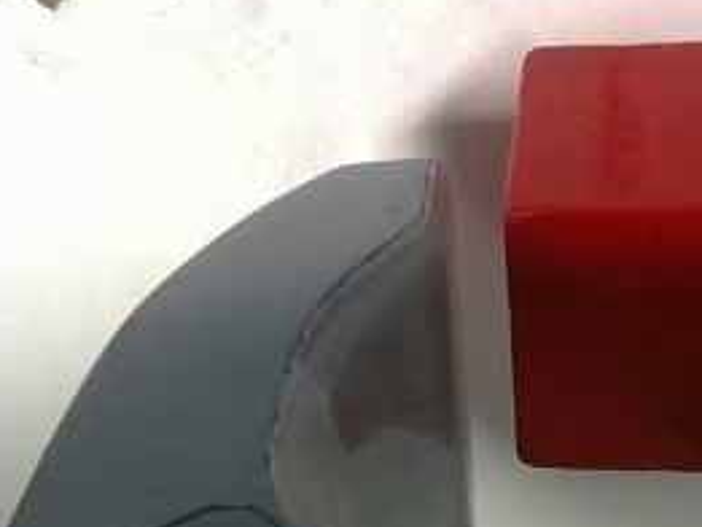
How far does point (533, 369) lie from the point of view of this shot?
12.1 centimetres
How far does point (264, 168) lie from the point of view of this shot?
16.2 centimetres
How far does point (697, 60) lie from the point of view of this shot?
13.2 centimetres
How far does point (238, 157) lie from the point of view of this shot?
16.1 centimetres
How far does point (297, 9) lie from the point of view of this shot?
14.5 centimetres
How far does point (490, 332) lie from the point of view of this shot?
17.3 centimetres
